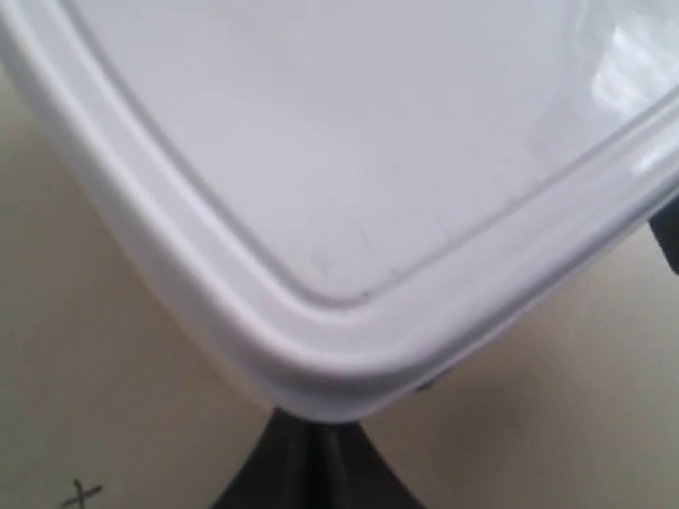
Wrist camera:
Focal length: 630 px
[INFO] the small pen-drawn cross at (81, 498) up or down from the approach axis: down
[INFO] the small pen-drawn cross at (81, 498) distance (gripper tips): 2.5 in
